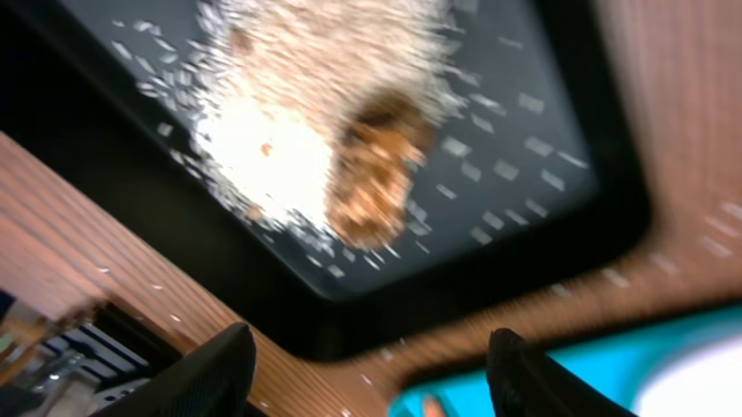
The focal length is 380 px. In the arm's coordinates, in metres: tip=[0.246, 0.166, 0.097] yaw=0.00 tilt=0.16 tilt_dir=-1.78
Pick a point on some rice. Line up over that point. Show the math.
Rice: at (336, 51)
Spot straight below the gripper: (377, 178)
Offset right in the picture ≈ -0.017 m
Offset up in the picture ≈ 0.049 m
Picture right, in the arm's axes = (cos(yaw), sin(yaw)) = (cos(0.00), sin(0.00)) = (1.000, 0.000)
Picture up, in the arm's axes = (-sin(yaw), cos(yaw)) = (0.000, 1.000)
Move = offset right * picture right + offset up * picture up = -0.017 * (1.000, 0.000) + 0.049 * (0.000, 1.000) = (-0.017, 0.049) m
Target = tip + move = (0.246, 0.166) + (-0.017, 0.049) = (0.229, 0.215) m
Distance to move = sqrt((-0.017)^2 + 0.049^2) = 0.052 m
Lined up before moving (within 0.02 m)? 0.052 >= 0.02, so no
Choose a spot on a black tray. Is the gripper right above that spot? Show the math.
Black tray: at (531, 48)
Spot straight below the gripper: (377, 178)
Offset right in the picture ≈ 0.058 m
Offset up in the picture ≈ 0.052 m
Picture right, in the arm's axes = (cos(yaw), sin(yaw)) = (cos(0.00), sin(0.00)) = (1.000, 0.000)
Picture up, in the arm's axes = (-sin(yaw), cos(yaw)) = (0.000, 1.000)
Move = offset right * picture right + offset up * picture up = 0.058 * (1.000, 0.000) + 0.052 * (0.000, 1.000) = (0.058, 0.052) m
Target = tip + move = (0.246, 0.166) + (0.058, 0.052) = (0.304, 0.218) m
Distance to move = sqrt(0.058^2 + 0.052^2) = 0.078 m
Lined up (within 0.02 m)? 0.078 >= 0.02, so no
